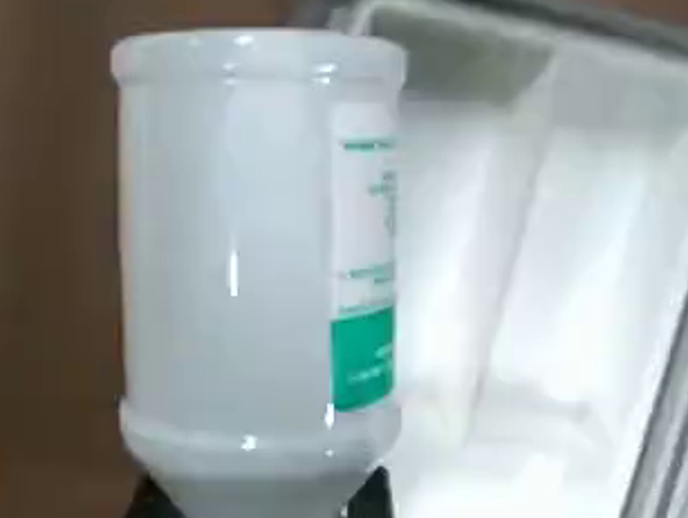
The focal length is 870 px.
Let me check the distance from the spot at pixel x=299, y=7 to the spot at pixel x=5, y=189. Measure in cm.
14.6 centimeters or so.
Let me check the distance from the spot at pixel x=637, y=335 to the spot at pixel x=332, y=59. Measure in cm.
23.4 centimeters or so.
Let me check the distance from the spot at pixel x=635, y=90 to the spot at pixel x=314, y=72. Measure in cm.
20.1 centimeters or so.
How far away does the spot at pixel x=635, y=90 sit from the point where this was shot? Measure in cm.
It's 29.0 centimeters away.
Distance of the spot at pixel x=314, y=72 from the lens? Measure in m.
0.118 meters or so.
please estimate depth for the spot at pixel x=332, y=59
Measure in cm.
It's roughly 11.9 centimeters from the lens.
